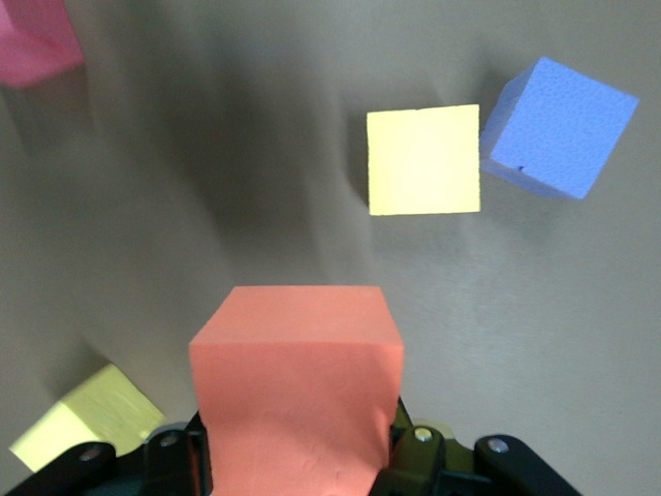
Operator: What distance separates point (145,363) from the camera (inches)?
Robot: Around 13 inches.
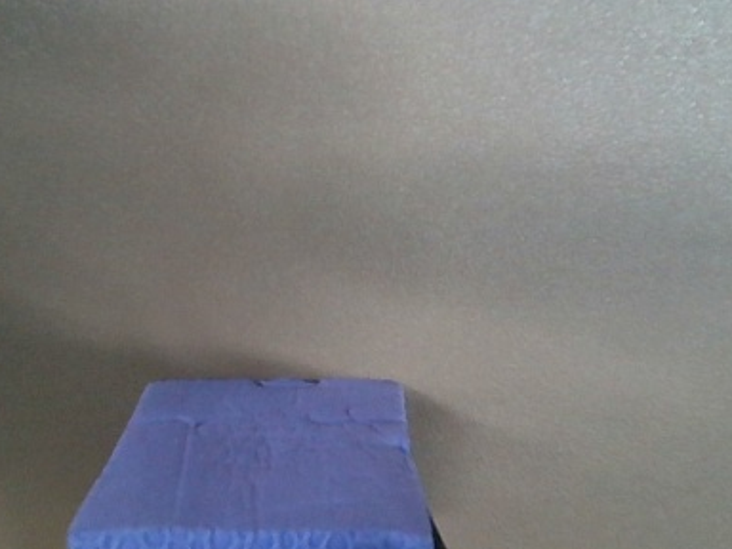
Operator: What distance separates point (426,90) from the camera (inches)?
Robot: Around 6 inches.
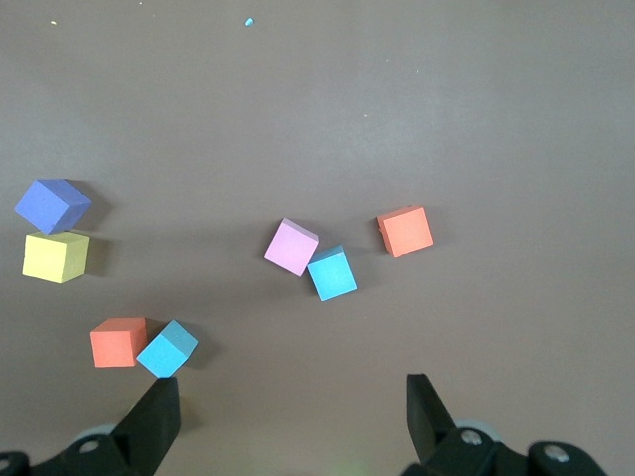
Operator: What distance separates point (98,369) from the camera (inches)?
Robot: Around 26 inches.
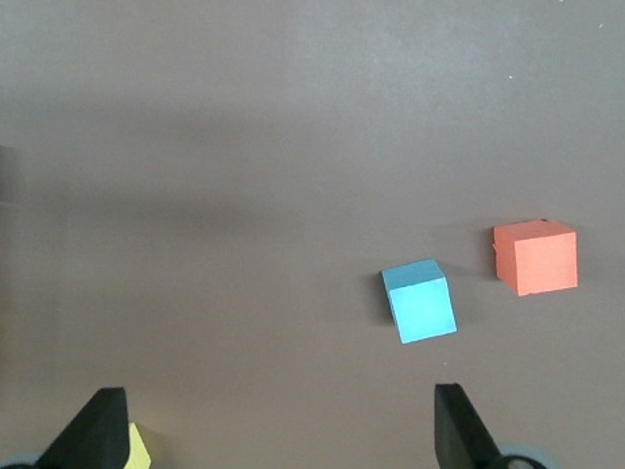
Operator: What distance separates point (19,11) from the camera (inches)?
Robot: Around 20 inches.
